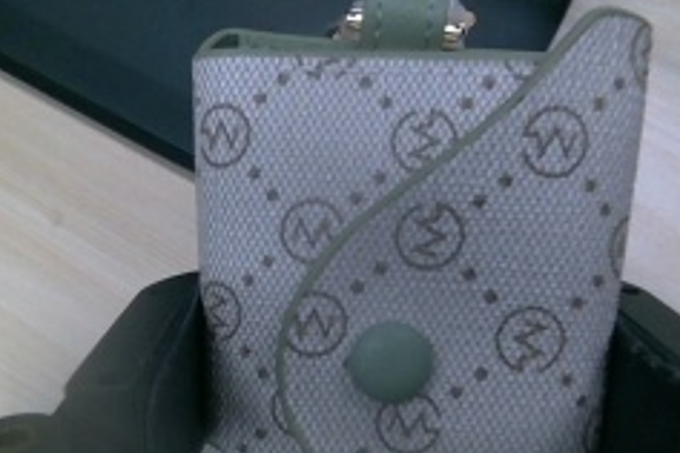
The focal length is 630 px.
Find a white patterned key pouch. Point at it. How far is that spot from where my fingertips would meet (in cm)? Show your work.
Where the fingertips would meet: pixel (378, 314), depth ≈ 11.2 cm
White patterned key pouch: pixel (417, 173), depth ≈ 7.4 cm
Ahead = object depth - fingertip depth = 7.4 - 11.2 = -3.8 cm
Right of the fingertips ≈ 0.2 cm
Down from the fingertips ≈ -1.9 cm
Distance = √(ahead² + right² + down²) = √((-3.8)² + 0.2² + (-1.9)²) = 4.3 cm
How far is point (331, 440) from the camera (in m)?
0.082
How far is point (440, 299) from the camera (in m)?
0.077
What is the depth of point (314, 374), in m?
0.080
